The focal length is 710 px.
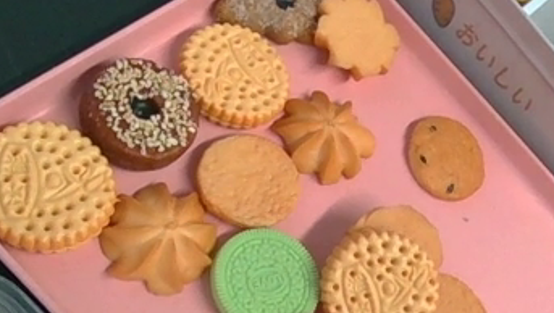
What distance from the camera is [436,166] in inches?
12.77

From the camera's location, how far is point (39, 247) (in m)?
0.244

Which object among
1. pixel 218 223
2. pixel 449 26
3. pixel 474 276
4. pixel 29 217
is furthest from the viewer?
pixel 449 26

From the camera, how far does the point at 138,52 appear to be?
300 millimetres

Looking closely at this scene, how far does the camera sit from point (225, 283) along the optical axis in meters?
0.261

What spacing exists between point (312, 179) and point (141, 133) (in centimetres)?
7.7

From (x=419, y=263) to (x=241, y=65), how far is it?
0.363 feet

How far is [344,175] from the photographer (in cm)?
30.8

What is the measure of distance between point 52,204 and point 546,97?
0.730ft

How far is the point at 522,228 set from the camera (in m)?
0.334

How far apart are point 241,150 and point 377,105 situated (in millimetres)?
78

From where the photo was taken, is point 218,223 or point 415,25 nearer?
point 218,223

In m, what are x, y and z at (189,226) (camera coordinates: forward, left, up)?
(0.263, 0.032, -0.026)

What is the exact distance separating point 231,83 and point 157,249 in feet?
0.261

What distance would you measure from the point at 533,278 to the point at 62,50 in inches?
9.12

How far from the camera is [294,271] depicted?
273 mm

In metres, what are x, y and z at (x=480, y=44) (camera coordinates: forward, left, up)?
(0.337, -0.097, 0.053)

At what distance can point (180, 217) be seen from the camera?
0.264 m

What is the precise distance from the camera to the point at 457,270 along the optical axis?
310mm

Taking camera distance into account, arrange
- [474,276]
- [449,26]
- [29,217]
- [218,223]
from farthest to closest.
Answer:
1. [449,26]
2. [474,276]
3. [218,223]
4. [29,217]

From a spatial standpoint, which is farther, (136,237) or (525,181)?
(525,181)

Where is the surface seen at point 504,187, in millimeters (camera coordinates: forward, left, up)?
(340, -112, -15)

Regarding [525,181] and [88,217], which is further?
[525,181]
